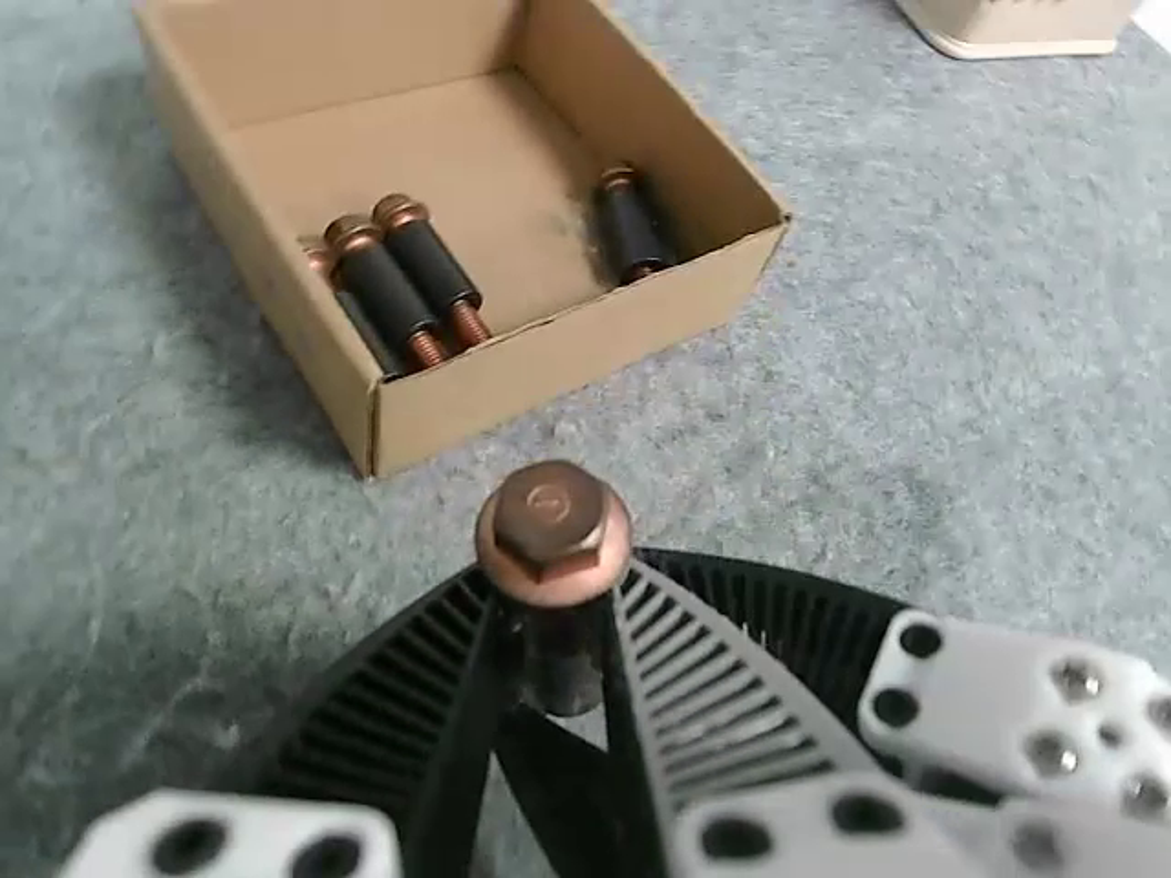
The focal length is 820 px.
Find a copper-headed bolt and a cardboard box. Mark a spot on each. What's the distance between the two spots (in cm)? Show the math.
Copper-headed bolt: at (553, 527), depth ~ 10.1 cm
Cardboard box: at (569, 357), depth ~ 25.0 cm
Difference across the image ~ 3.5 cm
Depth difference = 25.0 - 10.1 = 14.9 cm
Distance = sqrt(difference across the image**2 + depth difference**2) = sqrt(3.5**2 + 14.9**2) = 15.3 cm
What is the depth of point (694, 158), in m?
0.29
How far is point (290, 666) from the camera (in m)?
0.21
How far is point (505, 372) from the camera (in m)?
0.23
